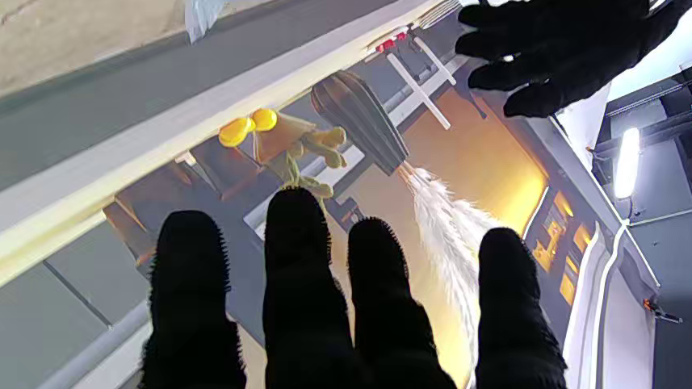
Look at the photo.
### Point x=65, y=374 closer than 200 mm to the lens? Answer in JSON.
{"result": false}

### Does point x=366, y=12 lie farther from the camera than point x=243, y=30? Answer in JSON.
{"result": true}

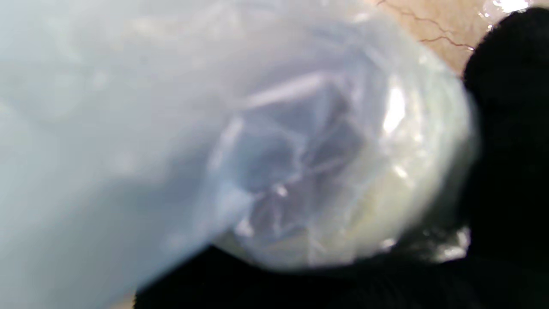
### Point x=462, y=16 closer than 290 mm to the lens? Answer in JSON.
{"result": true}

